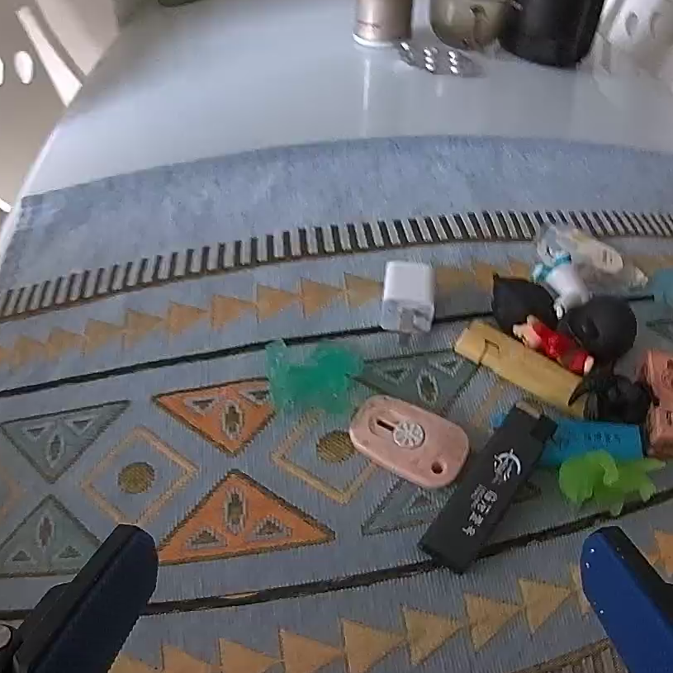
(1) Would a person carrying the yellow bar located at 515,361 over to the white charger located at 409,294 have to move it toward the right or the left side of the photo?
Solution: Left.
(2) Does the white charger located at 409,294 exceed the width that fits between gripper fingers opened to 0.5 inches?
Solution: Yes.
(3) Seen from the wrist camera, is moving the pink oval tag located at 409,442 toward the yellow bar located at 515,361 a move to the right or to the left?
Solution: Right.
